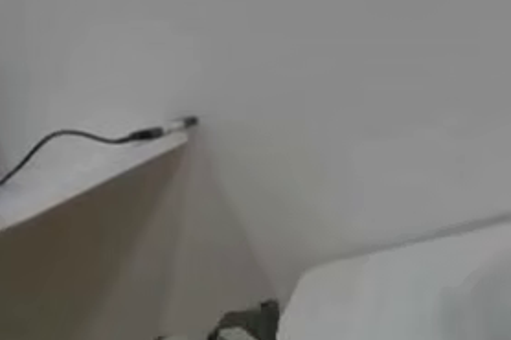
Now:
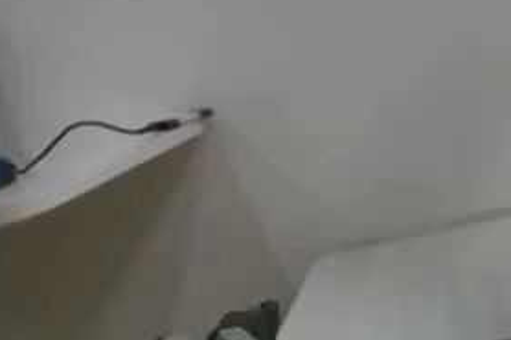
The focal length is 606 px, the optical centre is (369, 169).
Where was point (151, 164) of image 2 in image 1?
[133, 174]
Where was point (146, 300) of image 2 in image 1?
[131, 314]
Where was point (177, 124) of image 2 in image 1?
[160, 132]
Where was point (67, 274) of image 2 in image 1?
[49, 288]
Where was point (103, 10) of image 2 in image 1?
[84, 17]
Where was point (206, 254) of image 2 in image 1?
[192, 266]
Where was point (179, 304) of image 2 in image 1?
[165, 317]
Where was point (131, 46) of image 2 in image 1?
[113, 54]
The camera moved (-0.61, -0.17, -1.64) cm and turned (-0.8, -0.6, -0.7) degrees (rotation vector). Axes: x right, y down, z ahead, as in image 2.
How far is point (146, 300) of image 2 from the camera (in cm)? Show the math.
Same point in image 1: (131, 314)
Lens distortion: small
Corrected for the turn = (131, 314) rotated by (0.8, 0.6, 0.7) degrees = (137, 302)
Parallax in x = 137 - 146 = -9 px, too small to triangulate
Depth ≈ 84.6 cm
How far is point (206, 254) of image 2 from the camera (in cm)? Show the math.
Same point in image 1: (192, 266)
Lens distortion: small
Corrected for the turn = (192, 266) rotated by (0.8, 0.6, 0.7) degrees = (198, 255)
Parallax in x = 198 - 206 = -8 px, too small to triangulate
Depth ≈ 81.7 cm
